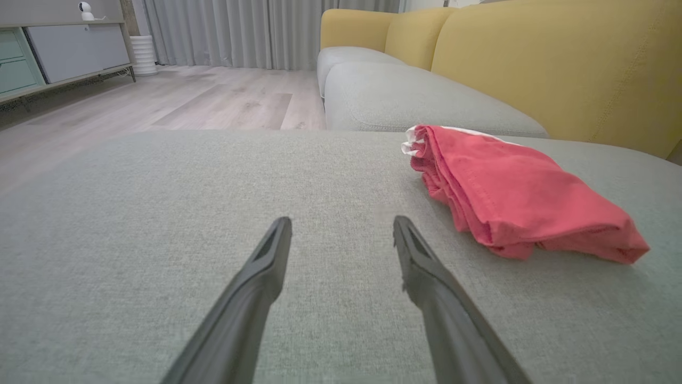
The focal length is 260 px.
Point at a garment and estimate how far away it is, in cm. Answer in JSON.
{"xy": [511, 192], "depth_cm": 18.8}
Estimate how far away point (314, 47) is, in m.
3.250
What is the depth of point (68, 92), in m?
1.945
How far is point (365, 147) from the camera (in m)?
0.355
